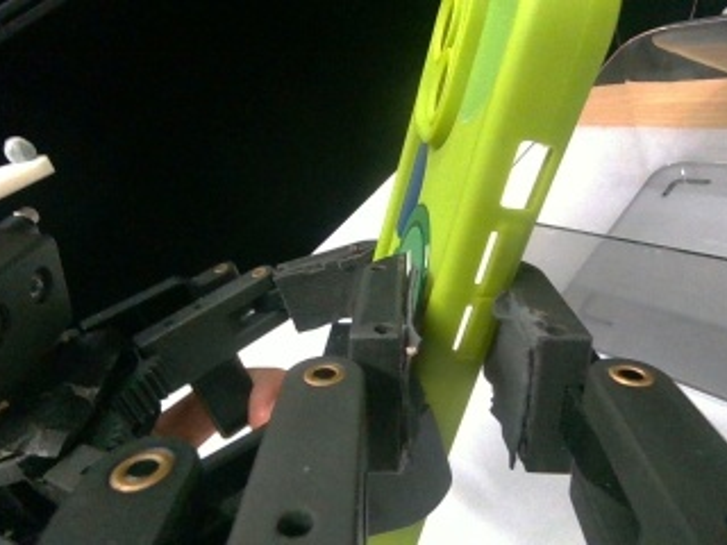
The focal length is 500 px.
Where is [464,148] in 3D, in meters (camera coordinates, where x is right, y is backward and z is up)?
(0.018, -0.086, 0.022)

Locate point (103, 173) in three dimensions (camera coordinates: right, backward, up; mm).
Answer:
(-419, -829, 160)

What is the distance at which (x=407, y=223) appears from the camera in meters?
0.135

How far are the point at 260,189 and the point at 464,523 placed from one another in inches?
33.35

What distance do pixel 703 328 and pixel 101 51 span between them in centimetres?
89.4

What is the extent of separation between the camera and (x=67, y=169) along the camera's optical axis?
2.622ft

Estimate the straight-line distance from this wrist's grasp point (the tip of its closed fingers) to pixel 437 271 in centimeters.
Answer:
2.6

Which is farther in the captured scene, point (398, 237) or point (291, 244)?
point (291, 244)

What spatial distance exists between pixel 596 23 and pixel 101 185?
0.888 meters

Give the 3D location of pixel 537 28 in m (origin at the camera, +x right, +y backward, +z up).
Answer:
(0.029, -0.079, 0.040)

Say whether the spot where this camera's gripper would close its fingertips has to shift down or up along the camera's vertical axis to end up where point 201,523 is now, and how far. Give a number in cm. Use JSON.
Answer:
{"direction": "down", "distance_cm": 2.3}

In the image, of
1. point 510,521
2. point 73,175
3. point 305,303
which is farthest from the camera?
point 73,175

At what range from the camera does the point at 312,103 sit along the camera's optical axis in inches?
40.33

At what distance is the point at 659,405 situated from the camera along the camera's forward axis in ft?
0.191

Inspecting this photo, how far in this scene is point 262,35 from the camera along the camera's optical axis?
3.060 feet

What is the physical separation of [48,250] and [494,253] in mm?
122

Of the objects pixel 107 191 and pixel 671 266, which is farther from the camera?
pixel 107 191

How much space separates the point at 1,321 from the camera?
126 mm

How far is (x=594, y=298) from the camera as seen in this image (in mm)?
227

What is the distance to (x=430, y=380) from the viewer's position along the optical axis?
0.100m

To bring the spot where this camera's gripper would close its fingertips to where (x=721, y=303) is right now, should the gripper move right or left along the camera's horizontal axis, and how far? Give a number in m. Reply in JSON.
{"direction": "right", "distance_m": 0.113}

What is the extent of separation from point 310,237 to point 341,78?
1.131 ft

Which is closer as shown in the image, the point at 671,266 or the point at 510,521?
the point at 671,266

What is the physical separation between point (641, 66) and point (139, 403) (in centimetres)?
32.1

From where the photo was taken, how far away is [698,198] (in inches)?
11.79

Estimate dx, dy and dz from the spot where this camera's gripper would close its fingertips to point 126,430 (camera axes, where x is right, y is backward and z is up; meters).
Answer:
(-0.081, -0.027, -0.036)

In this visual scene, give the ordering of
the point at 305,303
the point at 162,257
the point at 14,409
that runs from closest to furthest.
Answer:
the point at 14,409
the point at 305,303
the point at 162,257
